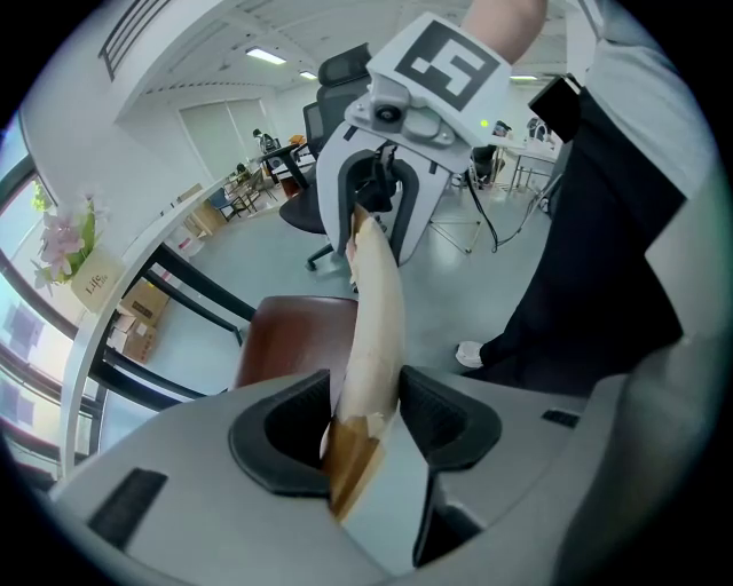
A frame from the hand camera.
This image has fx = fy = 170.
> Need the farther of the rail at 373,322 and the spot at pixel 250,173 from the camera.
The spot at pixel 250,173.
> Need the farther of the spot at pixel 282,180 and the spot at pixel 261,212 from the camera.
The spot at pixel 261,212.
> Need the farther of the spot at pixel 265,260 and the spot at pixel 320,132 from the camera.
The spot at pixel 265,260.
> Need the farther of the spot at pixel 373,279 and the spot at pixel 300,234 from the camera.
The spot at pixel 300,234.
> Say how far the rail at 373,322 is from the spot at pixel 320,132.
5.3 ft.
